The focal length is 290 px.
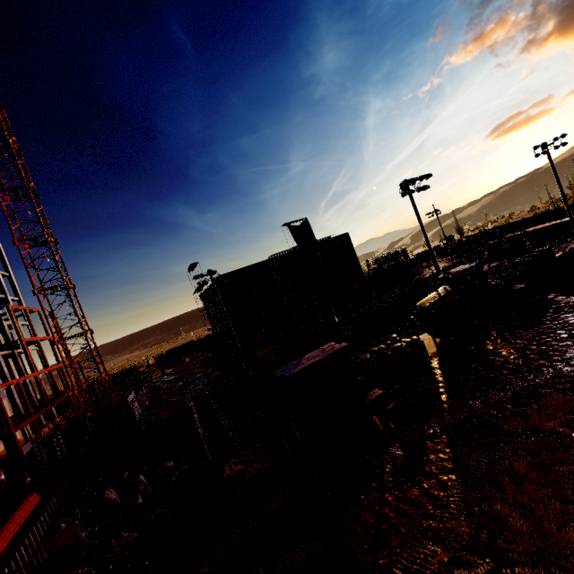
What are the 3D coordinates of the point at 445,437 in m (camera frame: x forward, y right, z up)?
(10.46, 5.77, -5.48)

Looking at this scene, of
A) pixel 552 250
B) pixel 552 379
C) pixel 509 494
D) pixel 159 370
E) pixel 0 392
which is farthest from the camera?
pixel 159 370

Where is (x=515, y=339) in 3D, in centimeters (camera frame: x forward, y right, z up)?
(1561, 1241, -285)

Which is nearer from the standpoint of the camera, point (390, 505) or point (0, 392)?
point (390, 505)

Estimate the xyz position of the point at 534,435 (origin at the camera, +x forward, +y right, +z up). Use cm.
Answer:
(910, 784, -471)

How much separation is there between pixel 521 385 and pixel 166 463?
2451 cm

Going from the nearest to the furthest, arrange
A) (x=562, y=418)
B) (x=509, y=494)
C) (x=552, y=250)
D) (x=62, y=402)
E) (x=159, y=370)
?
(x=509, y=494) → (x=562, y=418) → (x=552, y=250) → (x=62, y=402) → (x=159, y=370)

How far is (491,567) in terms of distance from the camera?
6.19m

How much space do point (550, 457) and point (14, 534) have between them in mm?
23668

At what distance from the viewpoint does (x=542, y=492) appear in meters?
7.18

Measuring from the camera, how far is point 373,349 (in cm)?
1834

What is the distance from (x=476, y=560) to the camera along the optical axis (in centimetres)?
641

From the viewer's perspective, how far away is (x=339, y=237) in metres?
50.0

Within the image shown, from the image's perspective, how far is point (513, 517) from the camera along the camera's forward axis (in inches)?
269

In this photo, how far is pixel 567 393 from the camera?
10336mm

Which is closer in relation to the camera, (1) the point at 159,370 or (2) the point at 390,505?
(2) the point at 390,505

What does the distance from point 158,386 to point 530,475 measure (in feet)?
139

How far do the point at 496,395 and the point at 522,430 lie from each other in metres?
2.30

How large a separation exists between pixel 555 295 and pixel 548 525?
59.2 feet

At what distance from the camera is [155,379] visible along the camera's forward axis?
47.6 metres

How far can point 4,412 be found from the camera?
24.1m

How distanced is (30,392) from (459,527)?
1907 inches

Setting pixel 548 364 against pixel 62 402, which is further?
pixel 62 402
